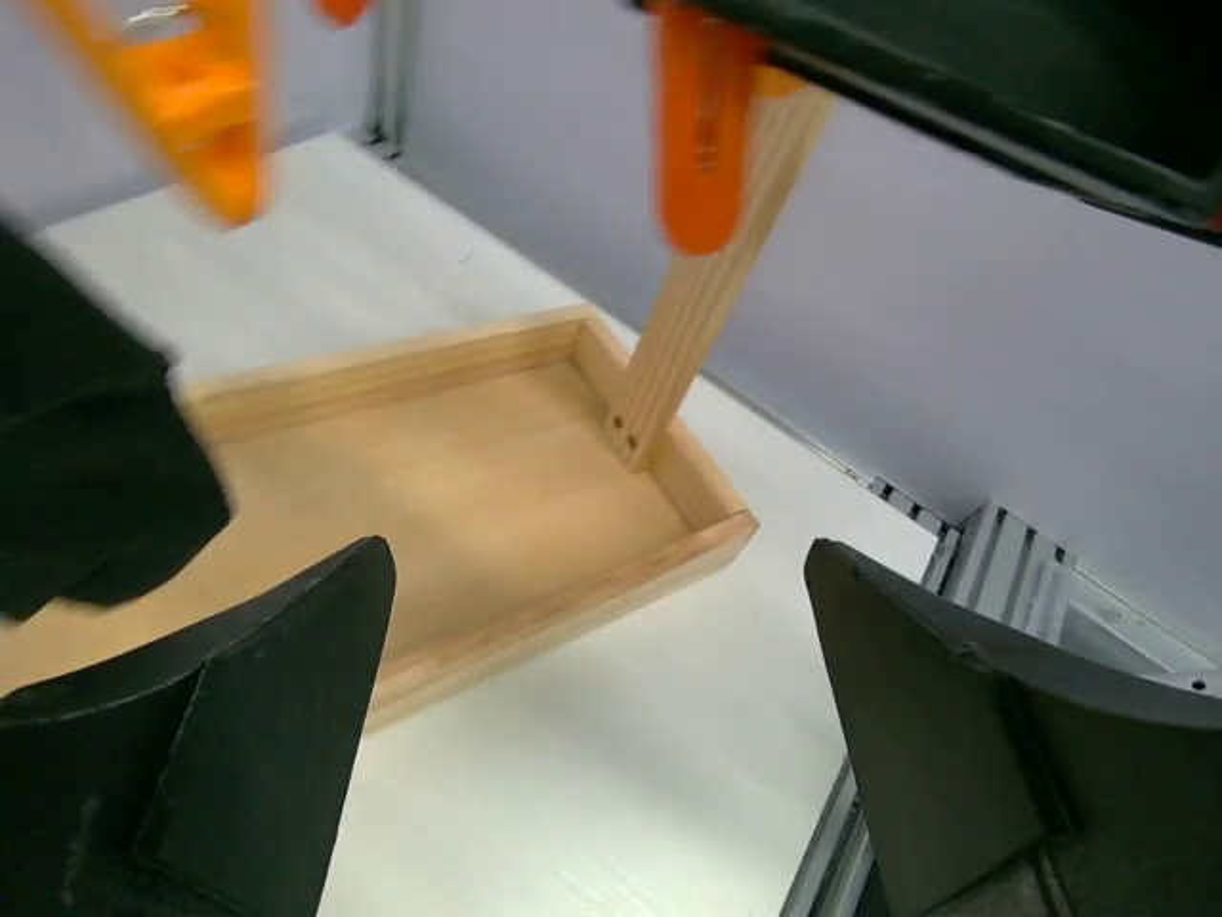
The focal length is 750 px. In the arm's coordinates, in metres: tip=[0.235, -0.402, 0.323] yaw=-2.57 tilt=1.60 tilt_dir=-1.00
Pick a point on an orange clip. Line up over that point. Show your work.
Orange clip: at (707, 56)
Where the gripper would land: (439, 897)
Offset right in the image ≈ -0.009 m, after correcting for the viewing angle (in raw pixels, the point is right of the landing spot)
Offset up in the image ≈ 0.027 m
Image right, in the arm's axes = (cos(yaw), sin(yaw)) = (cos(-2.57), sin(-2.57)) = (-0.841, -0.541)
Image up, in the arm's axes = (-sin(yaw), cos(yaw)) = (0.541, -0.841)
Move = offset right × image right + offset up × image up = -0.009 × (-0.841, -0.541) + 0.027 × (0.541, -0.841) = (0.022, -0.018) m
Goal = tip + move = (0.235, -0.402) + (0.022, -0.018) = (0.257, -0.420) m
Distance to move = √(0.022² + (-0.018)²) = 0.028 m
Lined up already (within 0.02 m)? 0.028 ≥ 0.02, so no
